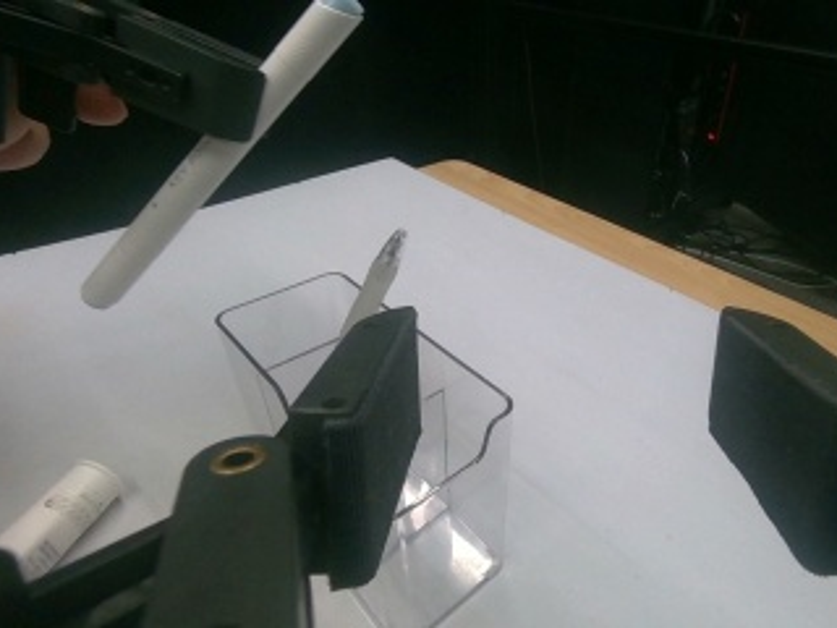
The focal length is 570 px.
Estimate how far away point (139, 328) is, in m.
0.398
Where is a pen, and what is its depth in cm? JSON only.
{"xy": [388, 262], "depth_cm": 24.2}
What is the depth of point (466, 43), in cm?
136.2
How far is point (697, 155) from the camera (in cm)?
208.3
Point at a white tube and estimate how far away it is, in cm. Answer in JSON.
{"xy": [40, 537], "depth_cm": 24.3}
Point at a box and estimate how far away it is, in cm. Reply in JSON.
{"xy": [445, 542], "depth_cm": 21.0}
